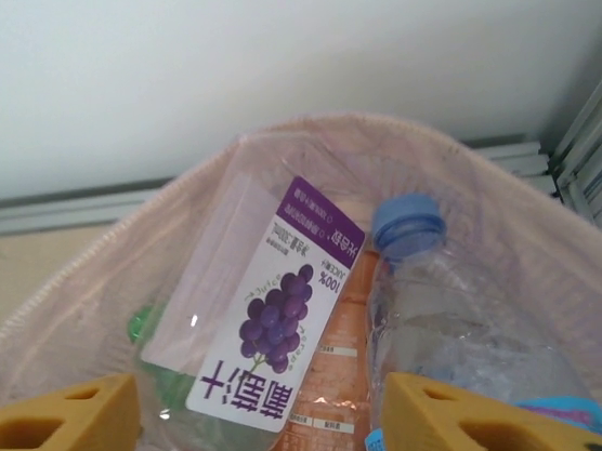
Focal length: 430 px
Prompt: Which piece, left or right, would the purple grape label at <265, 340> land in if the picture were sliced top to bottom at a point between the purple grape label at <265, 340> and the blue cap at <409, 223>?
Response: left

Prompt: Scanning this image right to left, as in Arabic, would you reach the blue cap at <409, 223> before or after the centre?
Response: before

Prompt: Starting a slow downward pan at the top of the picture, which would a viewer see before the other: the blue cap at <409, 223> or the purple grape label at <265, 340>?
Response: the blue cap

Prompt: Scanning this photo from bottom to top, which of the purple grape label at <265, 340> or the orange-brown bottle at <330, 415> do you reach last?
Response: the purple grape label

